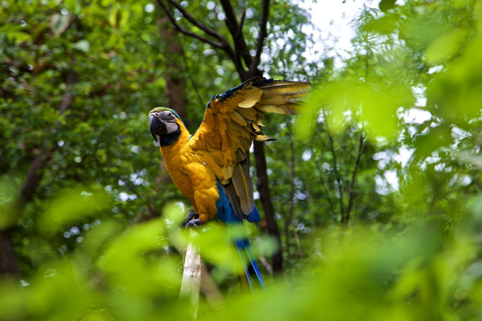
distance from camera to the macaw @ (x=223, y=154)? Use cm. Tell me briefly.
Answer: The macaw @ (x=223, y=154) has a depth from the camera of 227.6cm.
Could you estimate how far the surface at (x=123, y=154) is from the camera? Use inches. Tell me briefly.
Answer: The surface at (x=123, y=154) is at a depth of 129.4in.
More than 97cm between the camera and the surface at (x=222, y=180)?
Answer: yes
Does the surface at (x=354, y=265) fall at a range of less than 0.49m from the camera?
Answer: no
